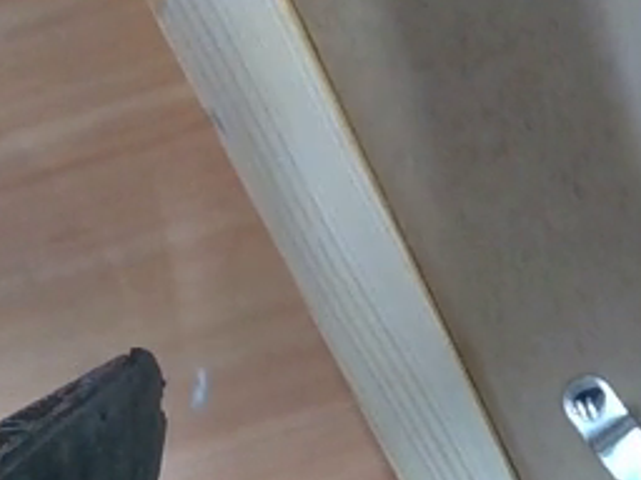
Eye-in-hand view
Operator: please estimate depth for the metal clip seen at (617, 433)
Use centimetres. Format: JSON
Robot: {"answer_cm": 16.2}
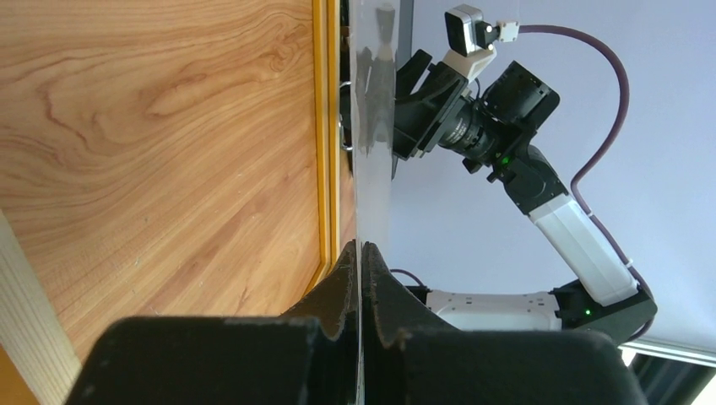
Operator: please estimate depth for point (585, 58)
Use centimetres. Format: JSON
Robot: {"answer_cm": 63.6}
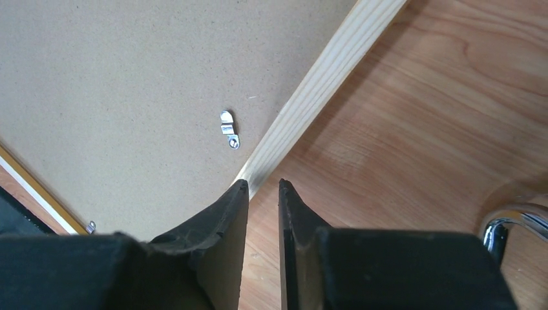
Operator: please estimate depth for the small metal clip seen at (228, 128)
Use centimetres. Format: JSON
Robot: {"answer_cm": 16.5}
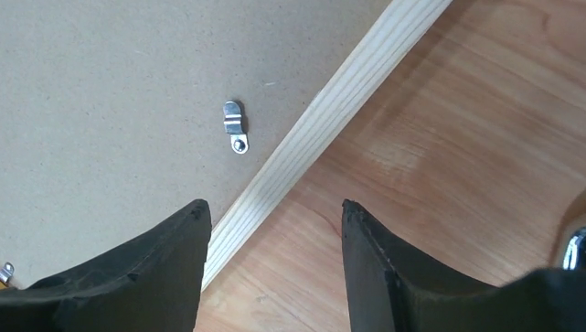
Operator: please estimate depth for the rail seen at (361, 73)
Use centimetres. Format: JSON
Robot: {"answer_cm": 13.9}
